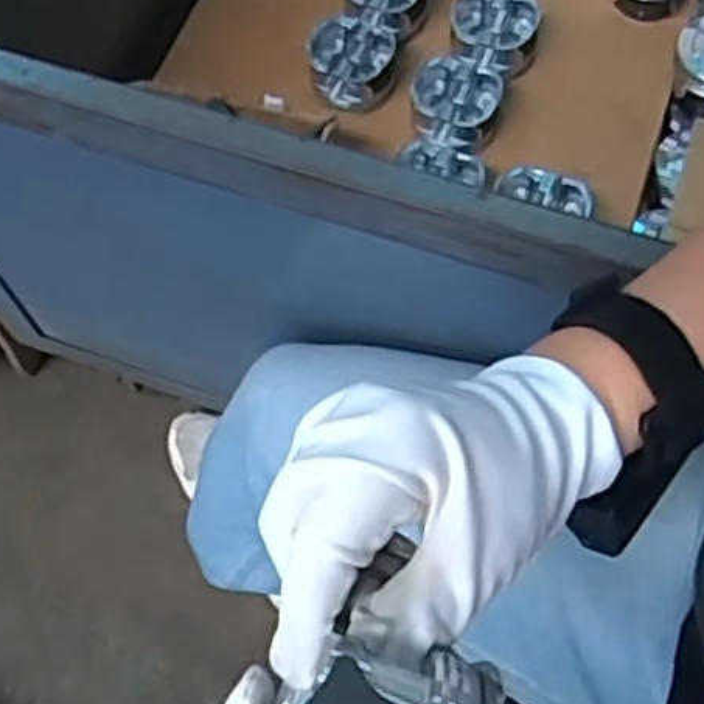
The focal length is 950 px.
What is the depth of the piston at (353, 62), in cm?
93.5
